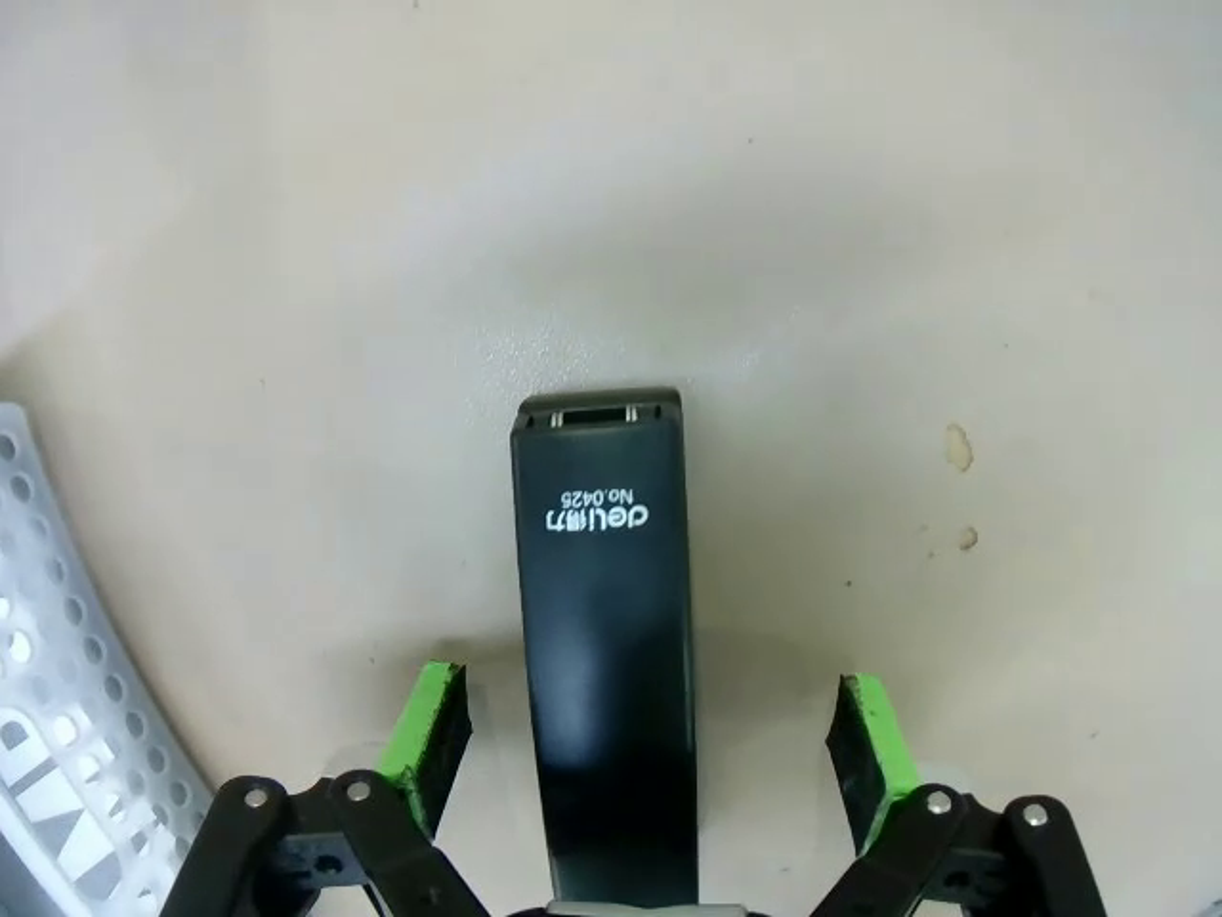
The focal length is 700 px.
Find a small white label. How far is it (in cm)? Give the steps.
Position in the image: (587, 511)
Endpoints: (546, 513), (645, 507)
Size in pixels = √((645 - 546)² + (513 - 507)²) = 99 px
Actual size ≈ 1.7 cm
Depth = focal length × actual size / size in pixels = 700 × 1.7 / 99 = 12.0 cm
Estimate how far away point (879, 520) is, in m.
0.137
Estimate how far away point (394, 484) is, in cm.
14.8
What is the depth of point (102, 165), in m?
0.140
